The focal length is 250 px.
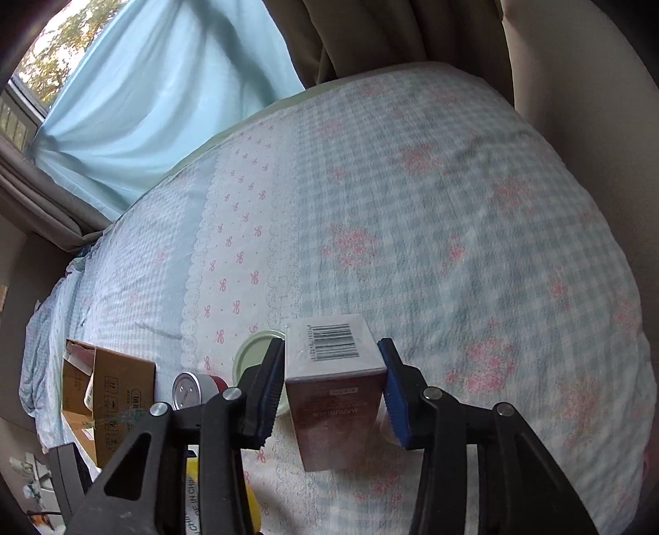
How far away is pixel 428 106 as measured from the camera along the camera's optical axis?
26.6 centimetres

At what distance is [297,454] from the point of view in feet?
0.580

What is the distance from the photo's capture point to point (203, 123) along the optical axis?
0.663m

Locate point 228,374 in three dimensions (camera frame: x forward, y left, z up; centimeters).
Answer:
(23.5, 10.5, -9.6)

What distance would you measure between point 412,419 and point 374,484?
0.441 ft

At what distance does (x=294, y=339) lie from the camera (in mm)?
110

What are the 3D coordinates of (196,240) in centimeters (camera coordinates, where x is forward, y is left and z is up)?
(34.6, 20.5, 6.4)

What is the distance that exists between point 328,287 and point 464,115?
0.933 feet

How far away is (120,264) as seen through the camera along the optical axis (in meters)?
0.484

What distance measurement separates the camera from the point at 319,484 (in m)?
0.158

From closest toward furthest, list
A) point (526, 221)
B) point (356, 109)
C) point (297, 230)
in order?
point (526, 221)
point (297, 230)
point (356, 109)

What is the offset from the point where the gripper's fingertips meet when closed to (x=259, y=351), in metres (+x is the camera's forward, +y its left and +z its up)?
(0.058, 0.056, -0.017)

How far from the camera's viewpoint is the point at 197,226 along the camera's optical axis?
360mm

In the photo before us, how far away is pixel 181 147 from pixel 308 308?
2.963 ft

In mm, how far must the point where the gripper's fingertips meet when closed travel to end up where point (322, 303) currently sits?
93

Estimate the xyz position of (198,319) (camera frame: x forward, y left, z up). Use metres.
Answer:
(0.280, 0.162, -0.046)

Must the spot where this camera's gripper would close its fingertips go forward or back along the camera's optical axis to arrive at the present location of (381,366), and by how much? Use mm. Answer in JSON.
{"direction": "back", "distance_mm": 35}

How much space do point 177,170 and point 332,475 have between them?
2.297 feet

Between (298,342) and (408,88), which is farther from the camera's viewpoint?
(408,88)

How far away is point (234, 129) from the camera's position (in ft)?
1.513

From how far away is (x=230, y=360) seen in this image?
9.41 inches

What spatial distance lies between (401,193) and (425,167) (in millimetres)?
45

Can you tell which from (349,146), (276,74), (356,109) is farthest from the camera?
(276,74)

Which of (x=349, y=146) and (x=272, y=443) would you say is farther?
(x=349, y=146)

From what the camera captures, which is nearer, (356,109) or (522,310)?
(522,310)

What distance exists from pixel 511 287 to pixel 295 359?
166 mm

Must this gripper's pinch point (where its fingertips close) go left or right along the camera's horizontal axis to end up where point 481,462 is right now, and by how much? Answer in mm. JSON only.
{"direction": "right", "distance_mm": 48}
